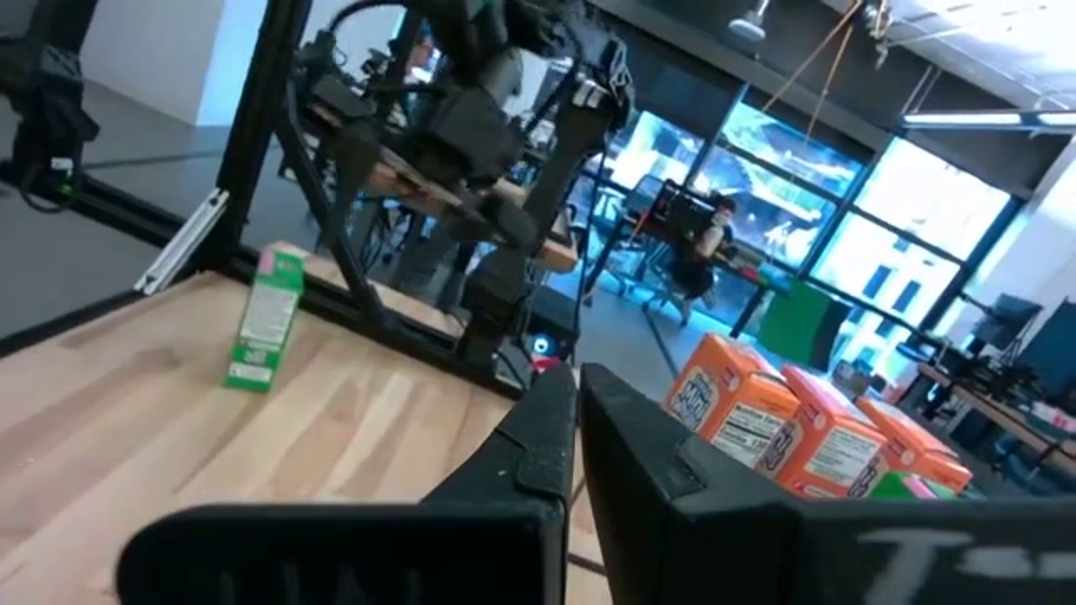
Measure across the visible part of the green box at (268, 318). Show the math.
Actual size ≈ 4.2 cm
Endpoints: (245, 311), (291, 325)
Size in the image = sqrt((291 - 245)^2 + (325 - 311)^2) = 48 px
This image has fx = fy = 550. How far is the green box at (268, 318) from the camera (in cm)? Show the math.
Distance from the camera = focal length * actual size / size in the image = 550 * 4.2 / 48 = 48.1 cm
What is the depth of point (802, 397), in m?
0.364
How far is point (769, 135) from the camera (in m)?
4.516
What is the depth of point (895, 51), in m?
4.258
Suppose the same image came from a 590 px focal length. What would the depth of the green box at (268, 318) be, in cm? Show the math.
Distance from the camera = focal length * actual size / size in the image = 590 * 4.2 / 48 = 51.6 cm
